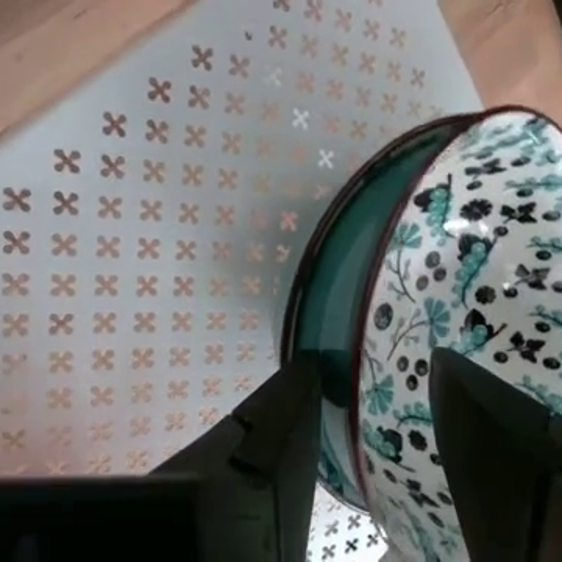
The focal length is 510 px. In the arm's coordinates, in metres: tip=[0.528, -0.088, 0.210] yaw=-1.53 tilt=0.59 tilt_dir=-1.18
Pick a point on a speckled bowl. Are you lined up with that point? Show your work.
Speckled bowl: at (480, 297)
Going straight down, the gripper lands at: (246, 306)
Gap right in the picture ≈ 0.072 m
Gap up in the picture ≈ 0.002 m
Picture right, in the arm's axes = (cos(yaw), sin(yaw)) = (cos(-1.53), sin(-1.53)) = (0.041, -0.999)
Picture up, in the arm's axes = (-sin(yaw), cos(yaw)) = (0.999, 0.041)
Move = gap right * picture right + gap up * picture up = 0.072 * (0.041, -0.999) + 0.002 * (0.999, 0.041) = (0.005, -0.072) m
Goal = tip + move = (0.528, -0.088) + (0.005, -0.072) = (0.533, -0.160) m
Length of the move = sqrt(0.005^2 + (-0.072)^2) = 0.072 m
Lined up (within 0.02 m)? 0.072 >= 0.02, so no
